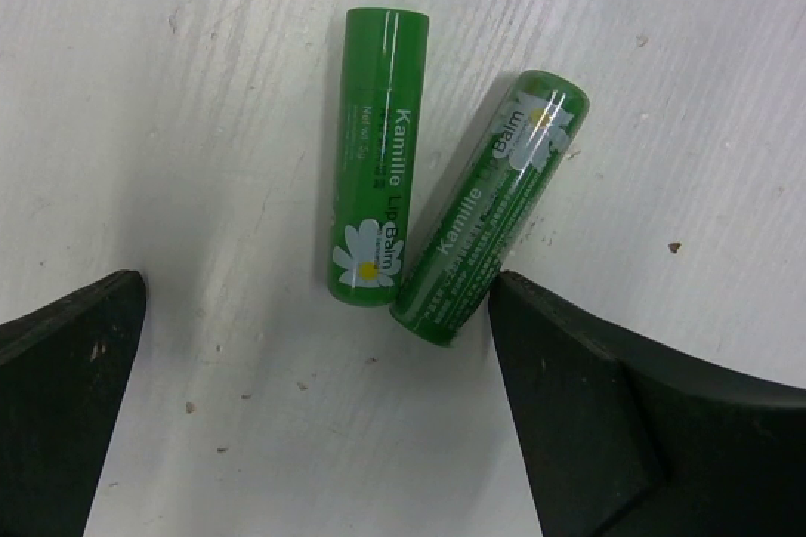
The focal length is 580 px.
### How far away along the pointing direction is the green tube at <537, 119> from the gripper fingertips, in centimeters? A rough figure will do.
Approx. 2 centimetres

### The gripper must shift which way to line up with the green tube at <537, 119>, left or right?
Right

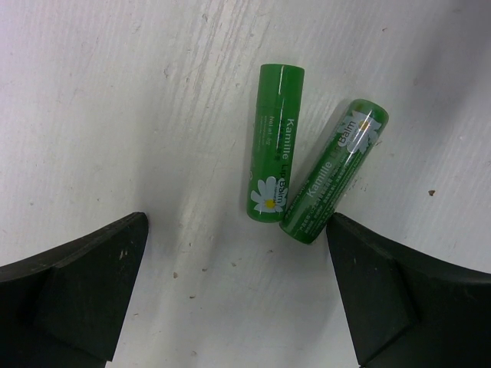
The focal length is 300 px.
### The gripper must shift which way to line up with the green tube at <360, 126>, left or right?
Right

